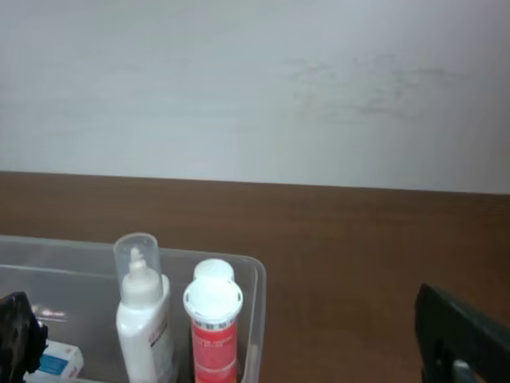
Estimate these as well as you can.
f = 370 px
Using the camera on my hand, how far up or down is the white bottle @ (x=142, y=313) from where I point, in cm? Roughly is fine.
Down 12 cm
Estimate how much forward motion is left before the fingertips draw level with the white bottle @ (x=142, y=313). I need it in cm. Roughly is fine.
Around 12 cm
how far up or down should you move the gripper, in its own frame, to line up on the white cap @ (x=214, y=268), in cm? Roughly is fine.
Down 10 cm
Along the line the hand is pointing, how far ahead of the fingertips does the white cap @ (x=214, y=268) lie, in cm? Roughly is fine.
Around 15 cm
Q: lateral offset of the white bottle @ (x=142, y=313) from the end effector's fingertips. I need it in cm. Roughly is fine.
Left 5 cm
